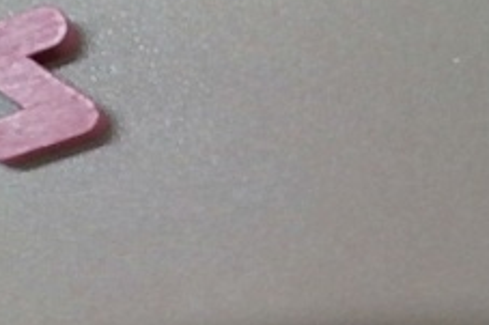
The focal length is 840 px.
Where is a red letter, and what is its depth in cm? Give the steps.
Position in the image: (33, 87)
Edges: (3, 19), (49, 151)
Size in the image = √((49 - 3)² + (151 - 19)²) = 140 px
Actual size ≈ 2.6 cm
Depth = focal length · actual size / size in the image = 840 · 2.6 / 140 = 15.6 cm
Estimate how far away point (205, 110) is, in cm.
15.7
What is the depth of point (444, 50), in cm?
15.5
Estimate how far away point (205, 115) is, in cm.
15.7
